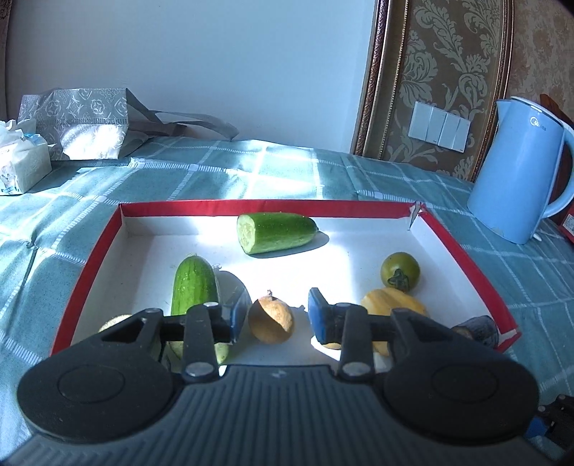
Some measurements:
What's the z-distance of the dark block at (481, 328) from the camera (centimeters)? Maybe 13.8 cm.
the camera and the round brown fruit at (271, 323) more than 8 cm apart? (Y/N) Y.
Estimate how far from the lens the grey patterned bag at (79, 122) is. I need it in centimeters. The depth is 33.7 cm.
the depth at the surface at (144, 186) (centimeters)? Estimated at 31.1 cm.
Compare the surface at (415, 191) with the red tray at (93, 265): which one is closer to the camera? That's the red tray at (93, 265).
distance camera the surface at (321, 306)
I need it in centimeters. It's 10.7 cm away.
Find the depth of the surface at (331, 189). I need it in centimeters. Its depth is about 35.9 cm.
Could you estimate how far the surface at (198, 162) is from the camera (centimeters)? Around 38.8 cm.
